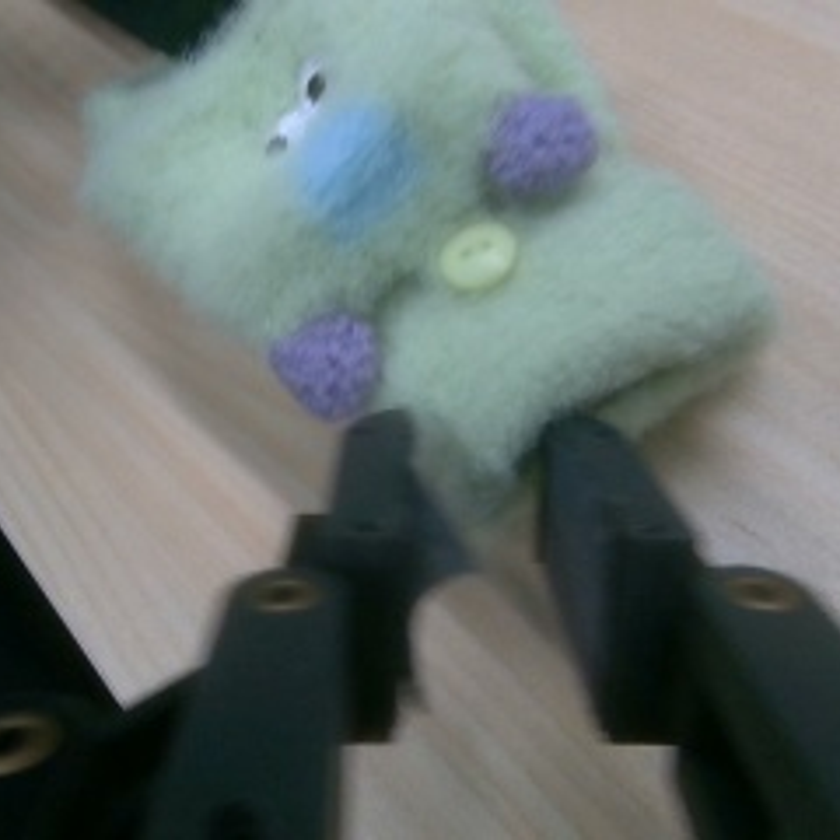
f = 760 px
The purple pom-pom at (544, 145) lies at roughly 8.9cm from the camera.
The purple pom-pom at (544, 145) is approximately 1.3cm in width.
The real-world distance between the green plush toy at (365, 176) and the purple pom-pom at (544, 145) is approximately 2.9cm.
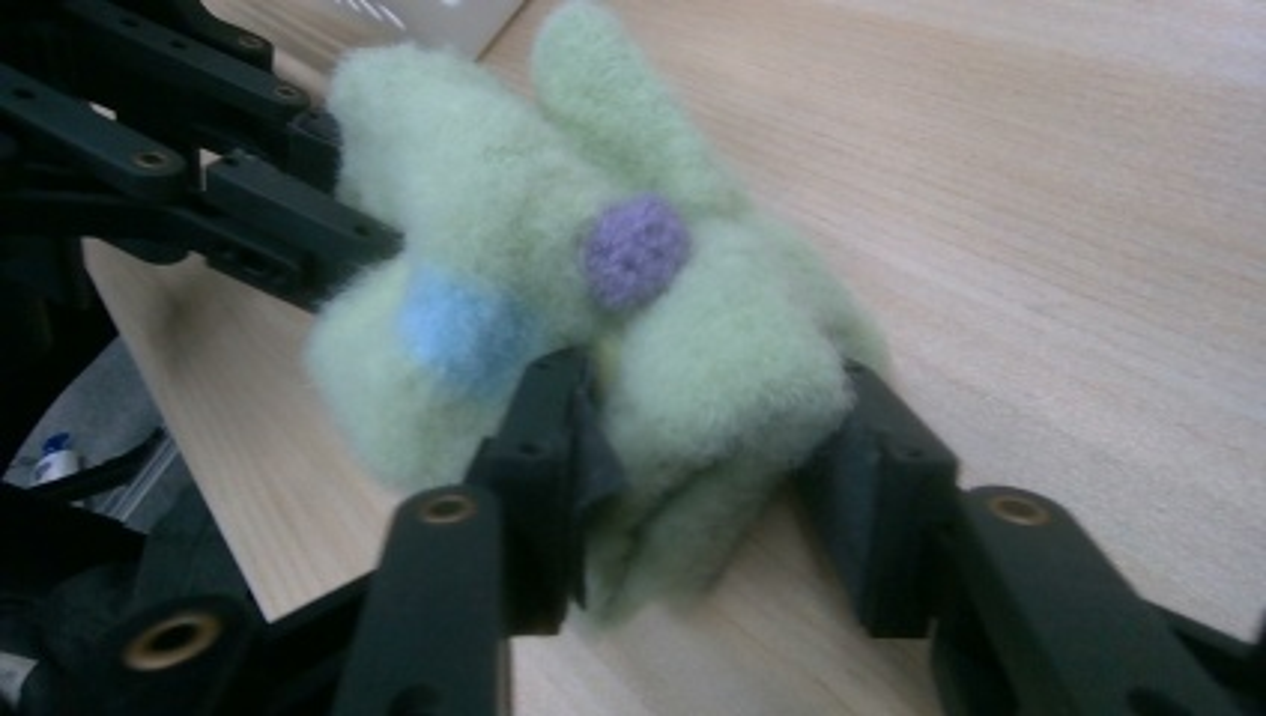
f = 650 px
The green plush toy lies at roughly 9.4cm from the camera.
The real-world distance between the purple pom-pom at (640, 237) and the green plush toy at (592, 240) is approximately 0.7cm.
